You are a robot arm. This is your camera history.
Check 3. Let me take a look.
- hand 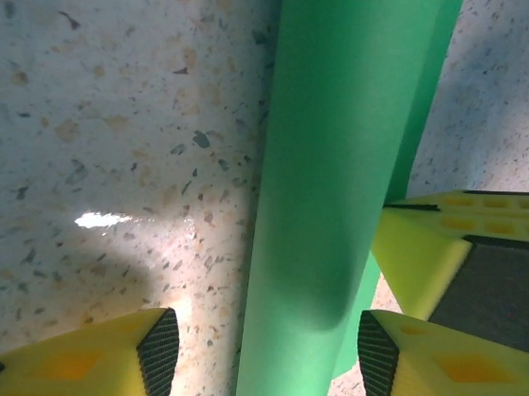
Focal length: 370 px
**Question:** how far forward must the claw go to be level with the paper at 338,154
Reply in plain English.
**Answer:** Looking down the gripper's axis, the fingertips are behind the paper at 338,154 by 0.5 cm.

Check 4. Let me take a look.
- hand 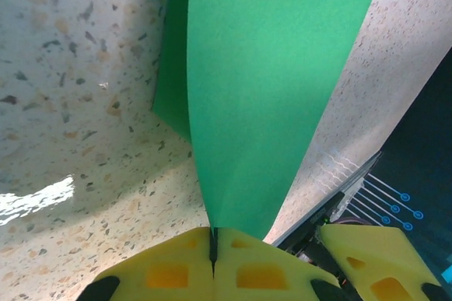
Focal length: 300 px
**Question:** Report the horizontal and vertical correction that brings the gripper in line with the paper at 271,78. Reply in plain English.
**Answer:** To line the gripper up with the paper at 271,78, it should move 2.0 cm right and 4.1 cm up.

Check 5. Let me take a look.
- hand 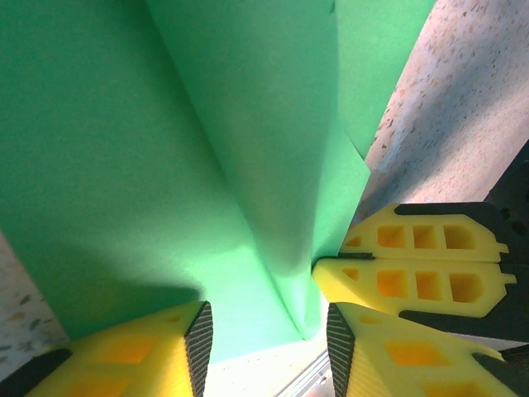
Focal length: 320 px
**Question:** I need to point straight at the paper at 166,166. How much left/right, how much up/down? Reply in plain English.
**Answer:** Pointing the fingers straight at the paper at 166,166 calls for a shift of 1.8 cm left and 5.2 cm up.

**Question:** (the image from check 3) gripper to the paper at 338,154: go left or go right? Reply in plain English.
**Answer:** To reach the paper at 338,154, the hand has to go right.

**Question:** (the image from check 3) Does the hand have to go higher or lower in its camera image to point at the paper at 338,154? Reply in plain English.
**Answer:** Aiming the end effector at the paper at 338,154 requires, in the camera image, a move up.

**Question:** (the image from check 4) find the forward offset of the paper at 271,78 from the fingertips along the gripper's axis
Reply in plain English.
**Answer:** Moving straight along its axis, the tool tip reaches the level of the paper at 271,78 after 3.6 cm.

